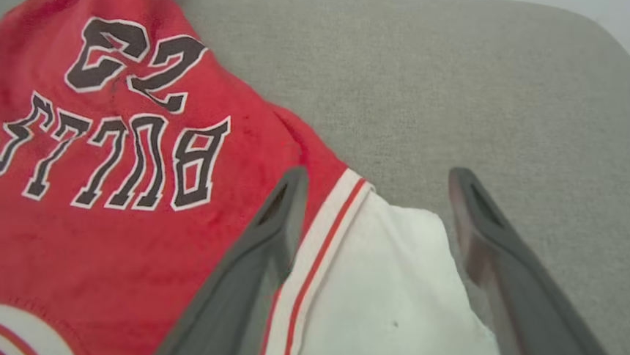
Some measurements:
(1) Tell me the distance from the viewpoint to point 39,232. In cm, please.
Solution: The depth is 21.1 cm.
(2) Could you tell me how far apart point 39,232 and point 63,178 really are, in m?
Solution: approx 0.035 m
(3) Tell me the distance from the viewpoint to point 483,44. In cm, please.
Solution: Roughly 30.8 cm.
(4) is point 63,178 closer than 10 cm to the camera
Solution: No
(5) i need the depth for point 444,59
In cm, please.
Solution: Around 29.3 cm.
